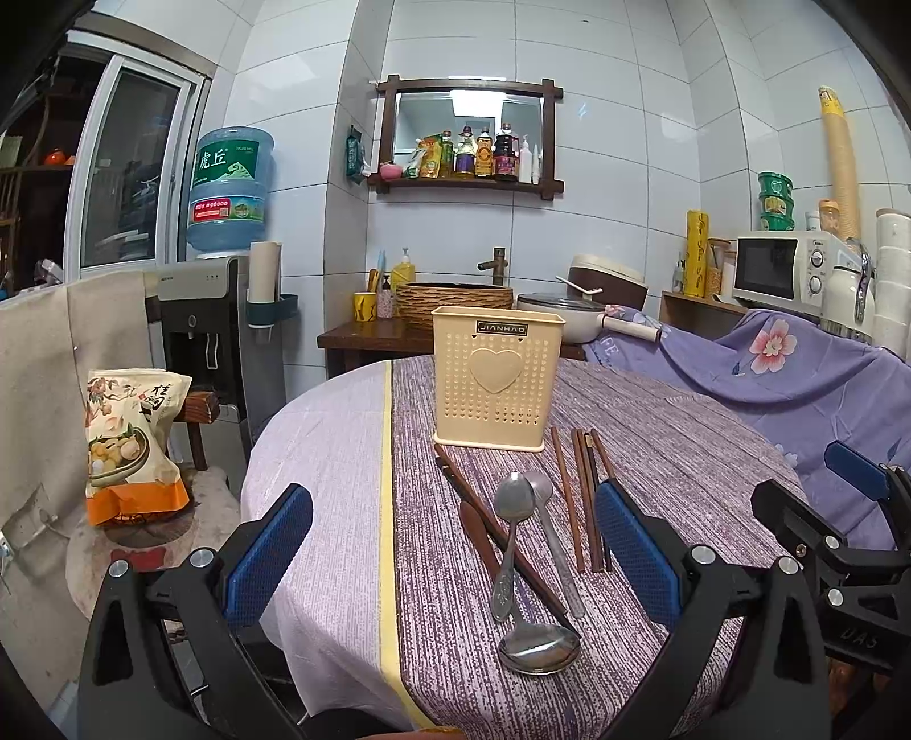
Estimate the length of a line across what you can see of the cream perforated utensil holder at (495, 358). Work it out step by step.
True size ≈ 12.9 cm
Edges: (435, 373), (553, 383)
Size in the image = √((553 - 435)² + (383 - 373)²) = 118 px
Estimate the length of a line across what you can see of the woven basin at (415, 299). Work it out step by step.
True size ≈ 35.0 cm
Edges: (398, 305), (512, 305)
Size in the image = 512 - 398 = 114 px
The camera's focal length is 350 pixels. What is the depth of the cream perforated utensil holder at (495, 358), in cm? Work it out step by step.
Depth = focal length · true size / size in the image = 350 · 12.9 / 118 = 38.3 cm
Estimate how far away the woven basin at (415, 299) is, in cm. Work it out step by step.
Depth = focal length · true size / size in the image = 350 · 35.0 / 114 = 107.5 cm
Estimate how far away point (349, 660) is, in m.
0.153
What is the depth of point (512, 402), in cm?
38.3
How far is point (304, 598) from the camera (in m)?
0.187
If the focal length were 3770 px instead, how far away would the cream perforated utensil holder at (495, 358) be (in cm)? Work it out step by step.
Depth = focal length · true size / size in the image = 3770 · 12.9 / 118 = 412.1 cm
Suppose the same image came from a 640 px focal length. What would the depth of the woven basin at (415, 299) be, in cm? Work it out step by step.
Depth = focal length · true size / size in the image = 640 · 35.0 / 114 = 196.5 cm
